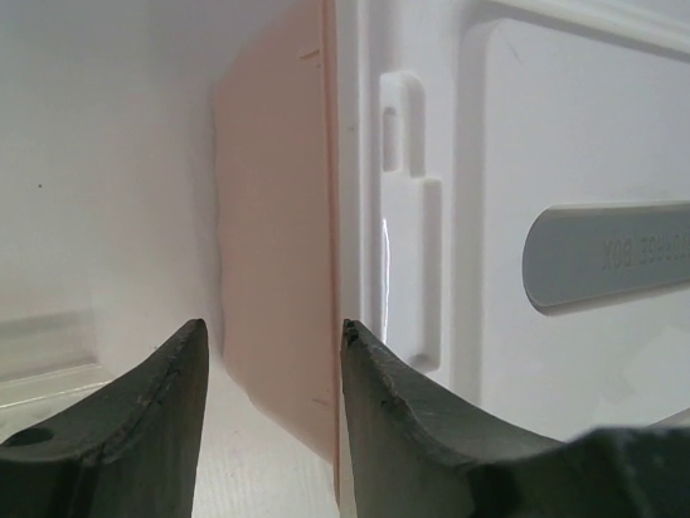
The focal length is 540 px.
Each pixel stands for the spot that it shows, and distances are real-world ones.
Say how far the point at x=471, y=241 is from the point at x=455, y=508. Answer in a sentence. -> The actual distance between the point at x=471, y=241 and the point at x=455, y=508 is close to 120 mm.
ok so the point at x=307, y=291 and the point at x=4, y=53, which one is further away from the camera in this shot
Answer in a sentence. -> Between the point at x=4, y=53 and the point at x=307, y=291, the one that lies farther from the camera is the point at x=4, y=53.
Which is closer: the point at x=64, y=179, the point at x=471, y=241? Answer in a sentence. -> Between the point at x=64, y=179 and the point at x=471, y=241, the one closer to the camera is the point at x=471, y=241.
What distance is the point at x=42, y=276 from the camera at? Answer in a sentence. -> Judging by eye, the point at x=42, y=276 is 229 mm from the camera.
